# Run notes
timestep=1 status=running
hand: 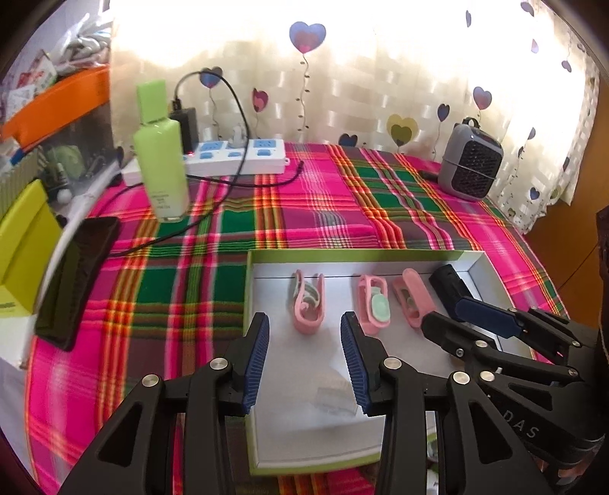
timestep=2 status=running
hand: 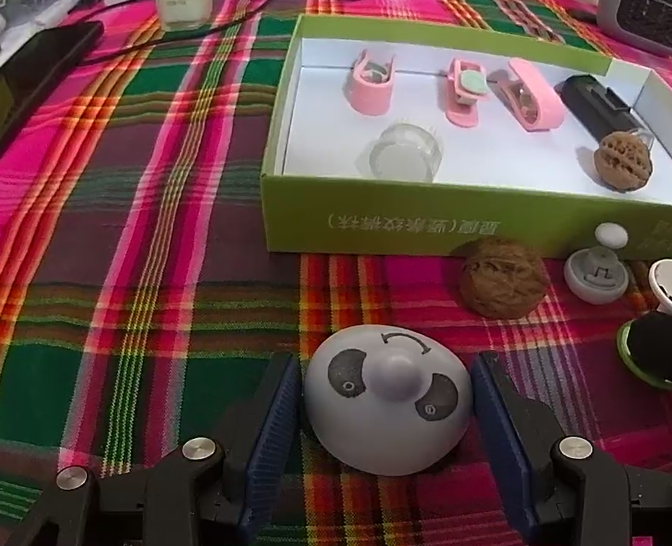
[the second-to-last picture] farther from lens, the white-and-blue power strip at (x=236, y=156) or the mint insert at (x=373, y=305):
The white-and-blue power strip
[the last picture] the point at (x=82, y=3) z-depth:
14.4 inches
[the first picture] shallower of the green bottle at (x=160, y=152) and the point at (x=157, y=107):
The point at (x=157, y=107)
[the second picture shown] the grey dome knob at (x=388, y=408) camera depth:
4.2 inches
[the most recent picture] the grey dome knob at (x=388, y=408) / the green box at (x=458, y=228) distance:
2.8 inches
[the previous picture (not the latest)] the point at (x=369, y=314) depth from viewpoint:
6.3 inches
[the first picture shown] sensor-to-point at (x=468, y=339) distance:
4.1 inches
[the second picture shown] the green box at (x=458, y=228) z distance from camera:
5.8 inches
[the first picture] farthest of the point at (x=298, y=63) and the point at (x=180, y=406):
The point at (x=298, y=63)
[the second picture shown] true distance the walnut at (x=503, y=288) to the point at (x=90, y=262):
6.0 inches
